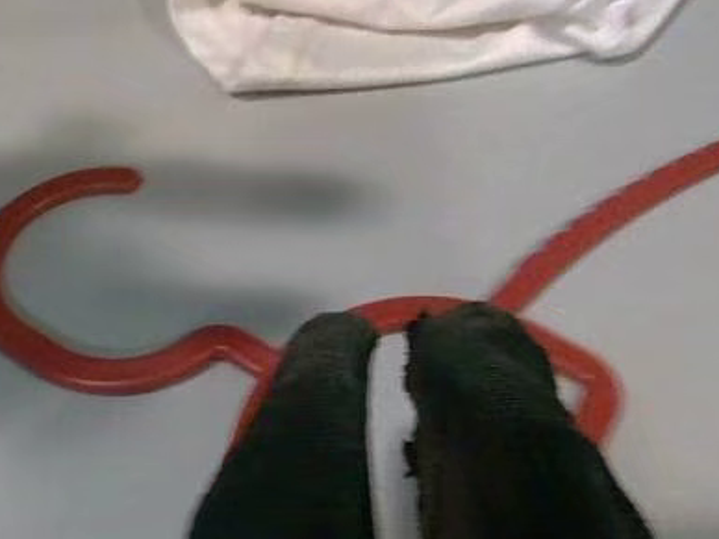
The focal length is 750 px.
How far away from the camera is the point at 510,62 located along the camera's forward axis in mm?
232

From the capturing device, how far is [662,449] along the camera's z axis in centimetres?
15.2

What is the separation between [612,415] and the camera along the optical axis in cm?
15.5

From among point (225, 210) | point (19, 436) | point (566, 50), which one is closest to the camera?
point (19, 436)

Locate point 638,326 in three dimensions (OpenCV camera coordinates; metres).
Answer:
(0.063, 0.013, 0.171)

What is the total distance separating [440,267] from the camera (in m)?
0.18

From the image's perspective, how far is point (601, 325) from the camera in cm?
17.1

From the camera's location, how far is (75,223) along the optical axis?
0.18 m

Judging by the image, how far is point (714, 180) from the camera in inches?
8.02

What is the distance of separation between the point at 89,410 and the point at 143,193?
2.45 inches

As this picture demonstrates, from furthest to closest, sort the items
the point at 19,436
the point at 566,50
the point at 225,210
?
the point at 566,50, the point at 225,210, the point at 19,436

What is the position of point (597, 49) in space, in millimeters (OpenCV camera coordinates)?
(74, -69, 234)

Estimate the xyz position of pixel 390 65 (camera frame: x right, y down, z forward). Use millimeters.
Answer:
(9, -62, 227)

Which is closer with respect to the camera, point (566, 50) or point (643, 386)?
point (643, 386)

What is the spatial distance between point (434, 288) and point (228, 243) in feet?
0.17

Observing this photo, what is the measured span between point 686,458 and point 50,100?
185 mm

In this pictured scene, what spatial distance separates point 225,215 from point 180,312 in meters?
0.03

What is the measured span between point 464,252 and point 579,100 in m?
0.07

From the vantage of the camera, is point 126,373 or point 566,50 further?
point 566,50

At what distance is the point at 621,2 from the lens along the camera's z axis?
0.25 meters

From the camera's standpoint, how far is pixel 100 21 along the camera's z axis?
0.769 ft

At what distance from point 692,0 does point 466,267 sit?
0.15 meters
